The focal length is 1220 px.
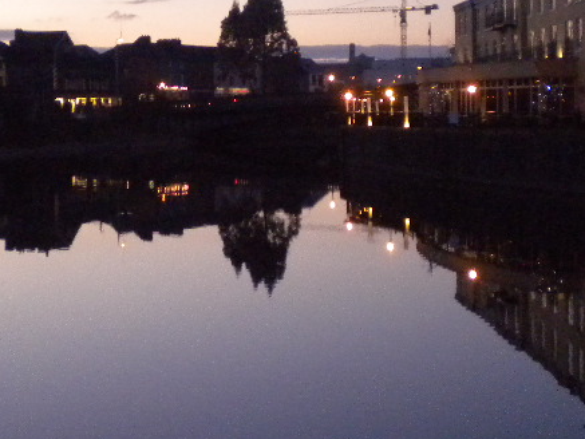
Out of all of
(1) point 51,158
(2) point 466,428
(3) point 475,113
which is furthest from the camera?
(1) point 51,158

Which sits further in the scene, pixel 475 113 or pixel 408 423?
pixel 475 113

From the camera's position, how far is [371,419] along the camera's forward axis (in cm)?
1356

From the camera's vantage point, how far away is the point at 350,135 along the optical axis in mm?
66684

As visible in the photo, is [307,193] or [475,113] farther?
[475,113]

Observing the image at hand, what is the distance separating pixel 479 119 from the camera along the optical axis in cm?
5636

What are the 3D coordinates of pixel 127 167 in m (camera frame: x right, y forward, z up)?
(-9.58, 70.53, 3.00)

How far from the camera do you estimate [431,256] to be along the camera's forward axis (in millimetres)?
29270

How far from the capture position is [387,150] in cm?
5960

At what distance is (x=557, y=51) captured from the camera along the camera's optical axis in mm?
56208

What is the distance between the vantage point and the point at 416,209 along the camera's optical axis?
41979mm

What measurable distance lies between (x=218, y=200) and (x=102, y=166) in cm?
2524

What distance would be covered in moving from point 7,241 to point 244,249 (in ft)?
21.3

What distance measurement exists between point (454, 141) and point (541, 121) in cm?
353

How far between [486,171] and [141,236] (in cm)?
1682

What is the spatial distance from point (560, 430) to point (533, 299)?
28.9 ft

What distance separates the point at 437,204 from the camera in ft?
142

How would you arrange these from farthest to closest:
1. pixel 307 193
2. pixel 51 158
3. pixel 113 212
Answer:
pixel 51 158
pixel 307 193
pixel 113 212

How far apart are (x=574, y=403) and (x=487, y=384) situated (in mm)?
1287

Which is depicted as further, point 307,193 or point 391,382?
point 307,193

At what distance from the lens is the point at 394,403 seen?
1435 cm

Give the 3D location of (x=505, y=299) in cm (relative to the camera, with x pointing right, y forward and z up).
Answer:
(380, 2221, -141)

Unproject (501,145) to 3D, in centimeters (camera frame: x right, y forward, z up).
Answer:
(762, 4500, 274)
